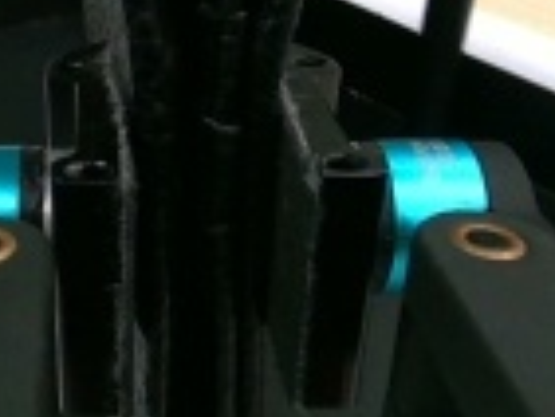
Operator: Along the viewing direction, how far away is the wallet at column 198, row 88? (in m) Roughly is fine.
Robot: 0.09 metres
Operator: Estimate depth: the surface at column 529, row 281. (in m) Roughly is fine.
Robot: 0.08 metres
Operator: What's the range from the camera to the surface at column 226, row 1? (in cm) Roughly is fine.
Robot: 9 centimetres
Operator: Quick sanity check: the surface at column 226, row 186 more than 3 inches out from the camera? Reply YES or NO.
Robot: YES
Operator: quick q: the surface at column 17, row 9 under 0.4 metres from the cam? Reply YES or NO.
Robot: YES
